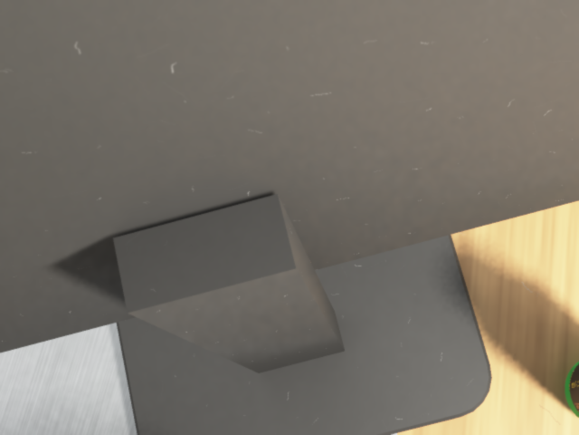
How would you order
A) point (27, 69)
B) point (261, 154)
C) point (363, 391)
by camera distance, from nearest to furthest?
point (27, 69), point (261, 154), point (363, 391)

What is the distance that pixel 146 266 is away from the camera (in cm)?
27.3

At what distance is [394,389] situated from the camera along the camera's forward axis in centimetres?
51.8

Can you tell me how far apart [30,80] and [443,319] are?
394mm

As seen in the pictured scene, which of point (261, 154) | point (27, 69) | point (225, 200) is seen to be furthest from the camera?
point (225, 200)

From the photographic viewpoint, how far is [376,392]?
0.519 meters

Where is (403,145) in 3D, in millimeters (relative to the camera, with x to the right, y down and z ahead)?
(35, -22, 263)

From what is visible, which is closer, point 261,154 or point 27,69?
point 27,69

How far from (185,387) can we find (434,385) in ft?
0.502

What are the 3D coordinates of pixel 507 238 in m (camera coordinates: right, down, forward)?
(0.138, 0.013, 0.544)

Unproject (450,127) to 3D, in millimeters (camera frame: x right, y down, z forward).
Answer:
(48, -27, 257)

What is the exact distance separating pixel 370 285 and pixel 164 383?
0.142 meters

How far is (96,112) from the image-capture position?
0.625 feet

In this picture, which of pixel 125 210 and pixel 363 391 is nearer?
pixel 125 210

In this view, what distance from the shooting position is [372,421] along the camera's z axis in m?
0.515

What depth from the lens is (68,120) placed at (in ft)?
0.627

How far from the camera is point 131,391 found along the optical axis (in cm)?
53.7

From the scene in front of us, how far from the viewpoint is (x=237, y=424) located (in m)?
0.524

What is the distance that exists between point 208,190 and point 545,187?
0.165 m

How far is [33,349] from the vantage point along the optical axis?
0.561 m

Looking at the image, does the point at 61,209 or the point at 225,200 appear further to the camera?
the point at 225,200

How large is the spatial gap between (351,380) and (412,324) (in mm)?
50
